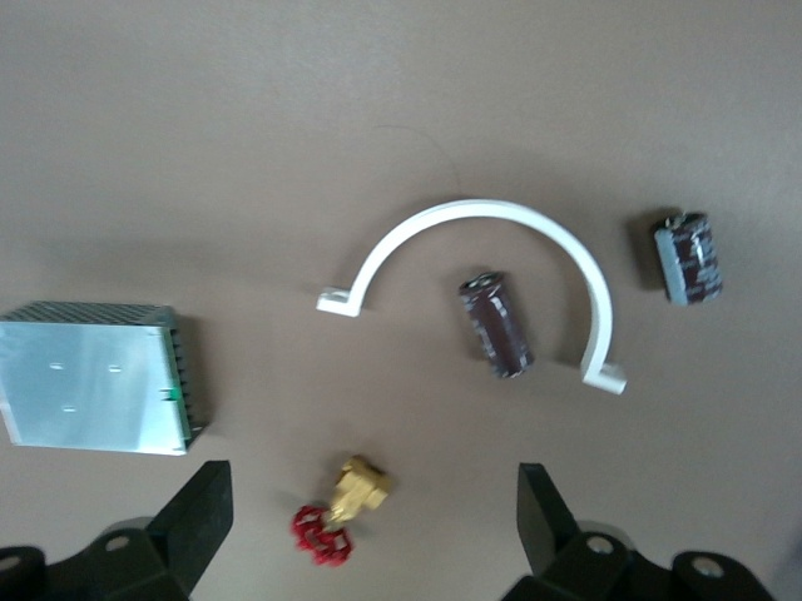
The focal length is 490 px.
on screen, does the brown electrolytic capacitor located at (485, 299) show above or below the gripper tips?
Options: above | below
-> above
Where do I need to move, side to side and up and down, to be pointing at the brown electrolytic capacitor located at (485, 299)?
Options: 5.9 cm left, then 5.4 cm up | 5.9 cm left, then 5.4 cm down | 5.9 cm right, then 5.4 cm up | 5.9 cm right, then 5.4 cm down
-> 5.9 cm right, then 5.4 cm up
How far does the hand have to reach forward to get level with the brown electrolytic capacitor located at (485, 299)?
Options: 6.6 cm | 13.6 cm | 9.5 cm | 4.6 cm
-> 13.6 cm
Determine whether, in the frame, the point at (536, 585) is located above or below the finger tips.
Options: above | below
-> below
